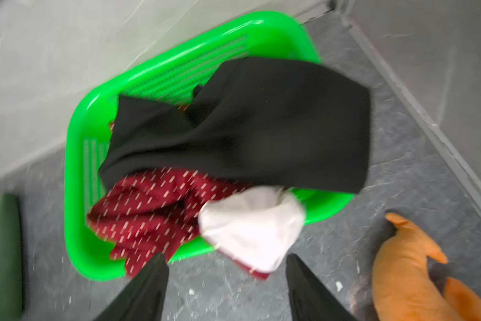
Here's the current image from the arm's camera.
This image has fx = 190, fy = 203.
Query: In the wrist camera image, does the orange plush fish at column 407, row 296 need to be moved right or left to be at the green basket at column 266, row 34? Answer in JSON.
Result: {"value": "left"}
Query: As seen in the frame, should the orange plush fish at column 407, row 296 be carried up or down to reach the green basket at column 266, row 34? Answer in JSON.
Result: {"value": "up"}
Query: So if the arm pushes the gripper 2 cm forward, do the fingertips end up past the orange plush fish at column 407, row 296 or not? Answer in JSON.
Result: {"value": false}
